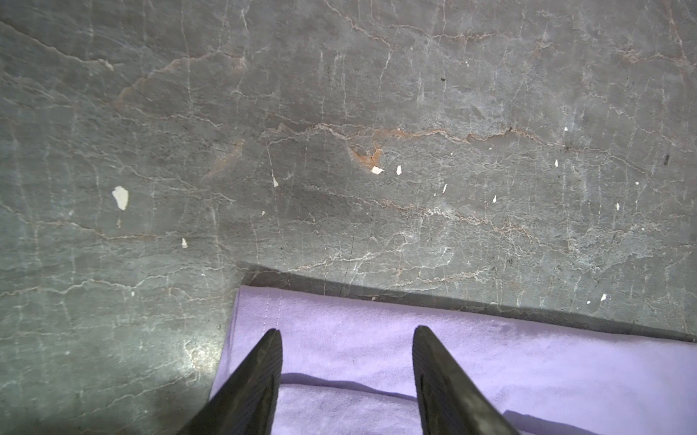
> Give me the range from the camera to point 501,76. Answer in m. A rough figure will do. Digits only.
0.16
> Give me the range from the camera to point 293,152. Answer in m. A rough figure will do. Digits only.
0.13
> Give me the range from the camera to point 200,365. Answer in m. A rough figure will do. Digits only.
0.13
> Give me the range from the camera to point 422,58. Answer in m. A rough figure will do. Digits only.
0.15
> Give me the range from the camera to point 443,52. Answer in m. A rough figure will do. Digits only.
0.15
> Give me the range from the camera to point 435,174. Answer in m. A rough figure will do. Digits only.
0.15
